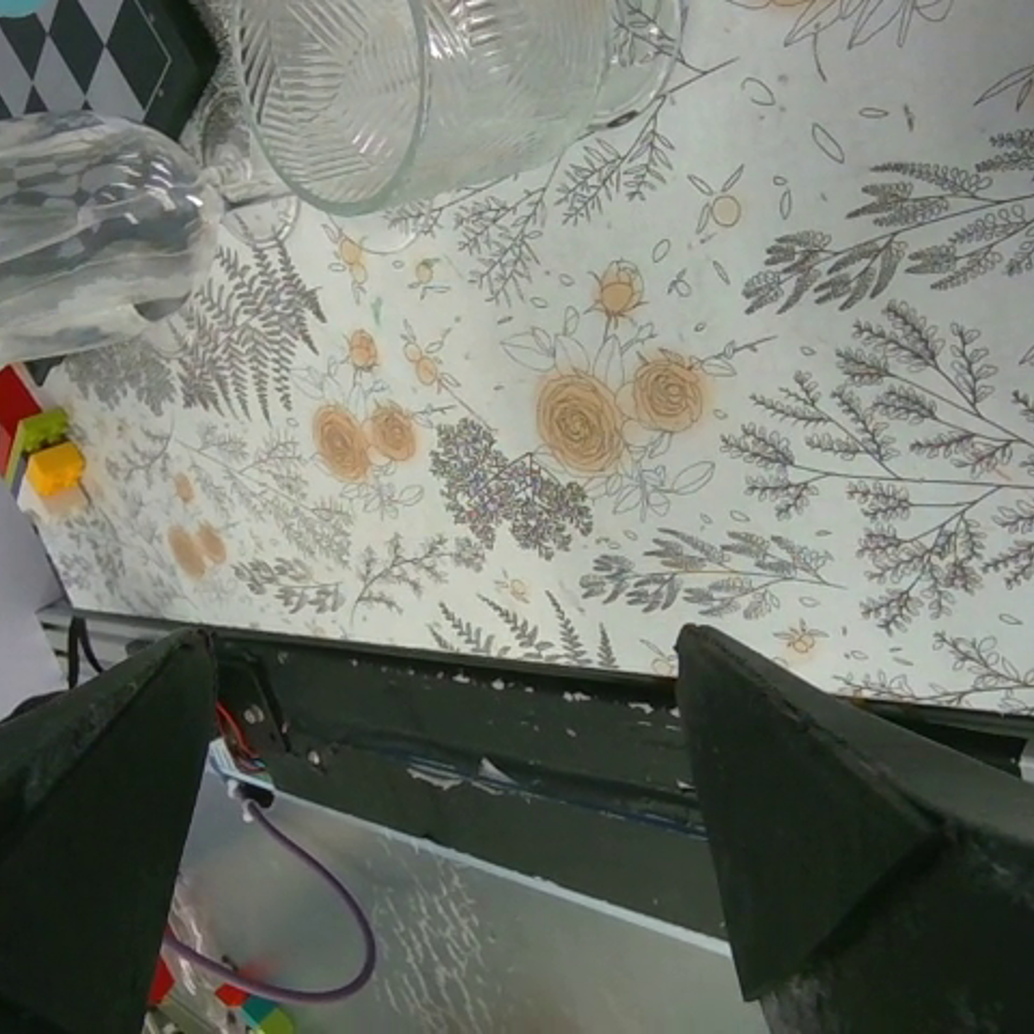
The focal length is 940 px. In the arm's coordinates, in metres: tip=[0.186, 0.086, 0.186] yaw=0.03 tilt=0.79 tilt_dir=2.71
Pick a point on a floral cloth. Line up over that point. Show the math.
Floral cloth: at (854, 375)
Where the gripper would land: (878, 338)
Gap right in the picture ≈ -0.004 m
Gap up in the picture ≈ -0.013 m
Picture right, in the arm's axes = (cos(yaw), sin(yaw)) = (cos(0.03), sin(0.03)) = (1.000, 0.030)
Picture up, in the arm's axes = (-sin(yaw), cos(yaw)) = (-0.030, 1.000)
Move = gap right × picture right + gap up × picture up = -0.004 × (1.000, 0.030) + (-0.013) × (-0.030, 1.000) = (-0.004, -0.013) m
Target = tip + move = (0.186, 0.086) + (-0.004, -0.013) = (0.182, 0.073) m
Distance to move = √((-0.004)² + (-0.013)²) = 0.014 m
Already lined up (within 0.02 m)? 0.014 < 0.02, so yes
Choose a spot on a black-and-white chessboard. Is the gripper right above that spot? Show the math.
Black-and-white chessboard: at (106, 54)
Where the gripper would land: (878, 338)
Gap right in the picture ≈ -0.353 m
Gap up in the picture ≈ 0.058 m
Picture right, in the arm's axes = (cos(yaw), sin(yaw)) = (cos(0.03), sin(0.03)) = (1.000, 0.030)
Picture up, in the arm's axes = (-sin(yaw), cos(yaw)) = (-0.030, 1.000)
Move = gap right × picture right + gap up × picture up = -0.353 × (1.000, 0.030) + 0.058 × (-0.030, 1.000) = (-0.355, 0.047) m
Target = tip + move = (0.186, 0.086) + (-0.355, 0.047) = (-0.169, 0.133) m
Distance to move = √((-0.355)² + 0.047²) = 0.358 m
Lined up (within 0.02 m)? 0.358 ≥ 0.02, so no
